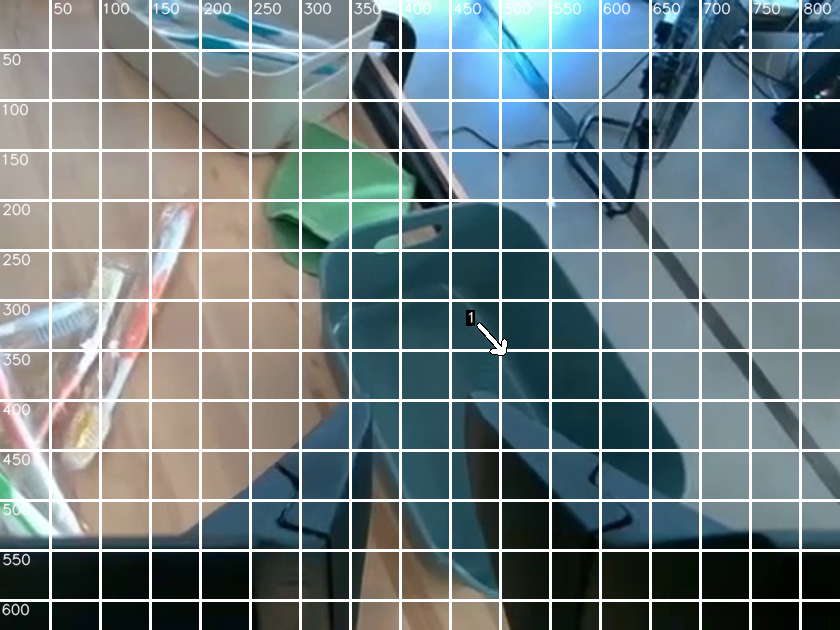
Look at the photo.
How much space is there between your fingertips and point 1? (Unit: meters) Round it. 0.29 metres
